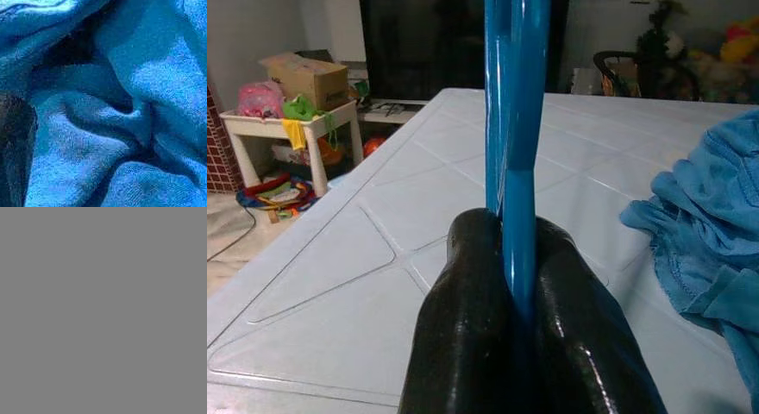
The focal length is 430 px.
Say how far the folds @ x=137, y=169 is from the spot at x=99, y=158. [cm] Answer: Roughly 1.2 cm in a straight line.
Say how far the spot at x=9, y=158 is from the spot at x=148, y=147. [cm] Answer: Roughly 6.8 cm in a straight line.
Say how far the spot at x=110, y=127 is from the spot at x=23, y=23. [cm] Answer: Roughly 4.2 cm in a straight line.
